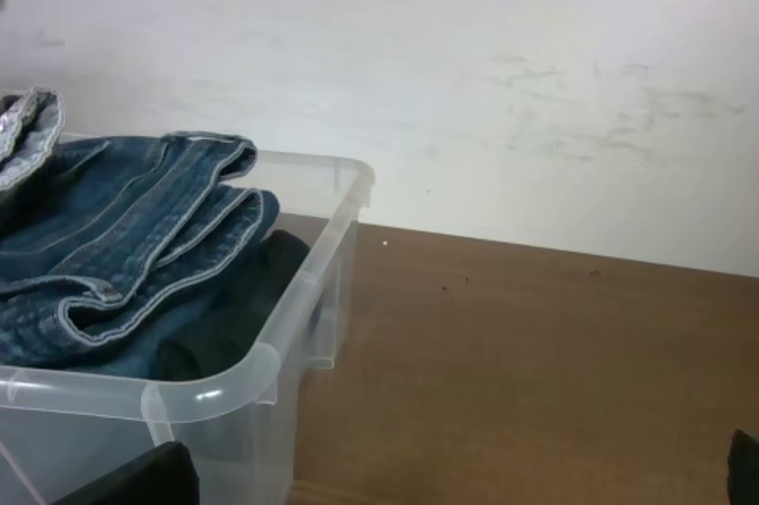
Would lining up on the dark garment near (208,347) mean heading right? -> no
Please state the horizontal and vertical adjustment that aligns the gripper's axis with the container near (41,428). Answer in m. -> 0.143 m left, then 0.052 m down
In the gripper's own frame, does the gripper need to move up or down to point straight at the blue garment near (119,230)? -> down
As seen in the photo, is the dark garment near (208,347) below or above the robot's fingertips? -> above
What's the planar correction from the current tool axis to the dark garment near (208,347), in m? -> 0.114 m left, then 0.062 m down
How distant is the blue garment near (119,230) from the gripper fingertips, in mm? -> around 268 mm
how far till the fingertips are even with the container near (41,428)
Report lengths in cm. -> around 7.1 cm
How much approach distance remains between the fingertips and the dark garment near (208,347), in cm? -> around 14.2 cm
